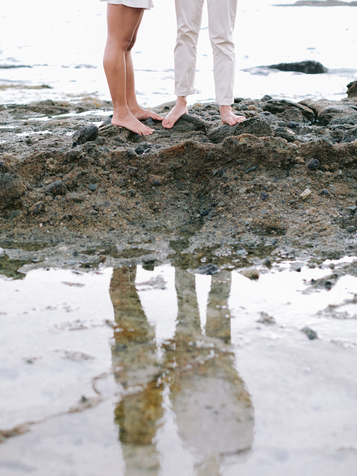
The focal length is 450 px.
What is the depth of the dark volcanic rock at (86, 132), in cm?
285.9
